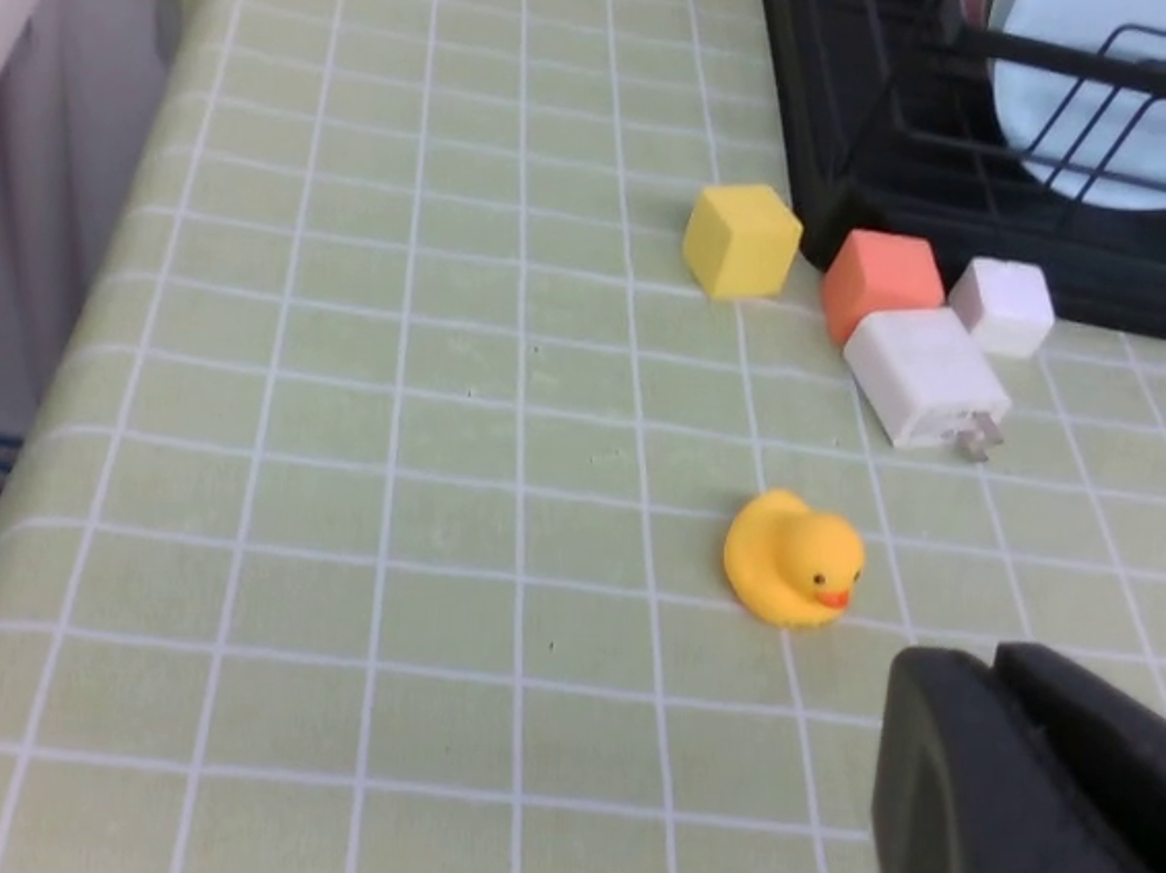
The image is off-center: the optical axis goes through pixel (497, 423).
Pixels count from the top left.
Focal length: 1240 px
With the camera at the origin and axes x right, y down, z forward, what are the coordinates of the yellow duck in inches?
(3.9, 1.8, 16.6)
